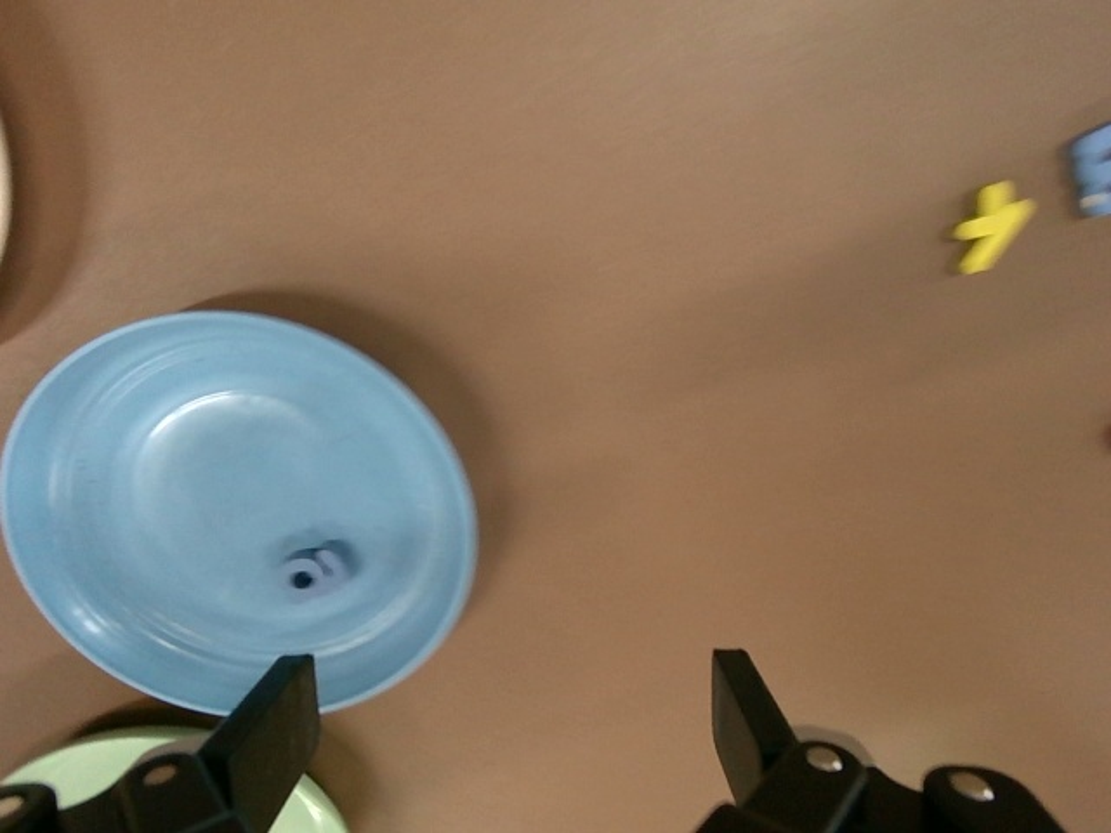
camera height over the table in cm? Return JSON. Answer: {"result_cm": 29.0}
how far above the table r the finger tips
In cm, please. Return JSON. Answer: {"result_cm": 15.5}
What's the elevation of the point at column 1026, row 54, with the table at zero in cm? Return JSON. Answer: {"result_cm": 0.0}
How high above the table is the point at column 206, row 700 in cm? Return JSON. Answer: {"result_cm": 2.2}
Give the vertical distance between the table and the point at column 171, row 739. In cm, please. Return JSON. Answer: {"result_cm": 1.6}
